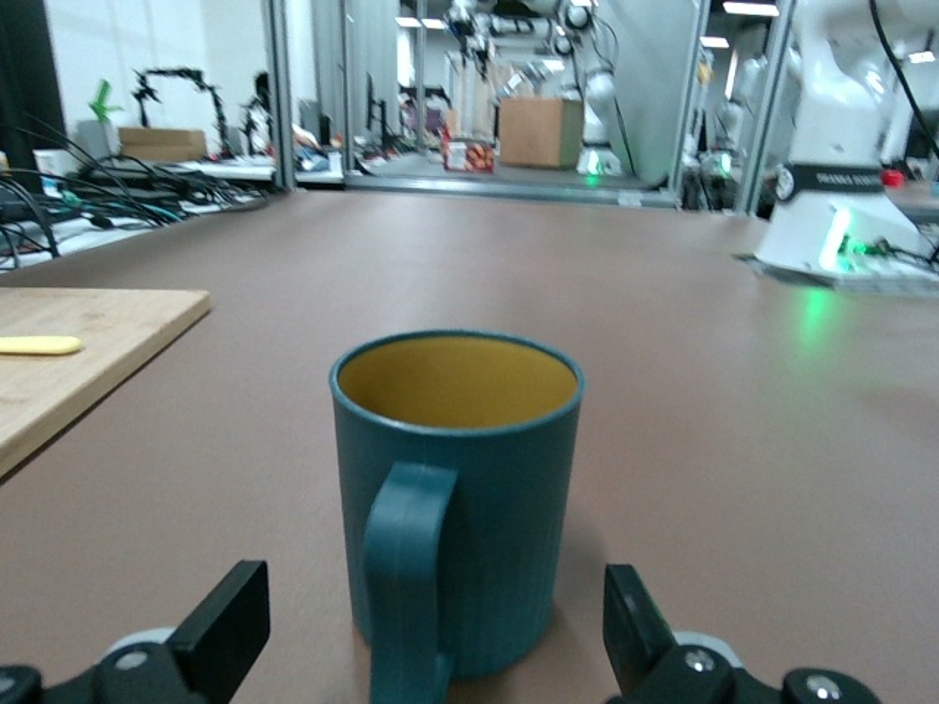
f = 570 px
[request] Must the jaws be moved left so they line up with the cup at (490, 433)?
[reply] Nope
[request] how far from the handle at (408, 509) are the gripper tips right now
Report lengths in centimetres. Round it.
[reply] The handle at (408, 509) is 4 centimetres away.
